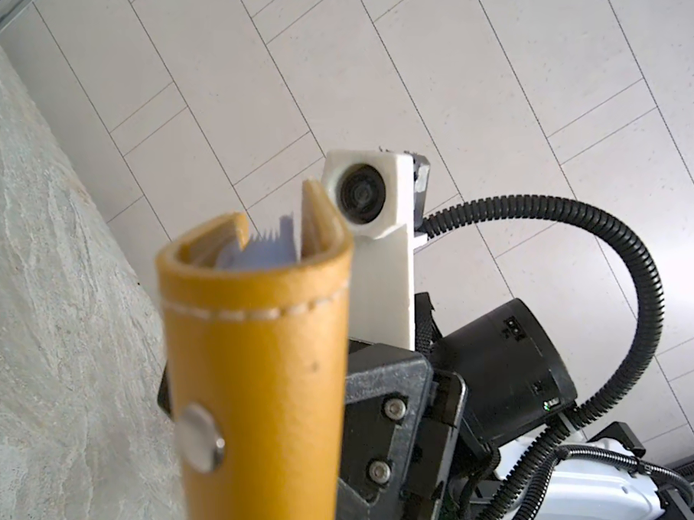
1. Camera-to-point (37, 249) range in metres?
0.510 m.
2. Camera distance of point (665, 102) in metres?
0.731 m.
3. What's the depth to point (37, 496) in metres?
0.350 m.
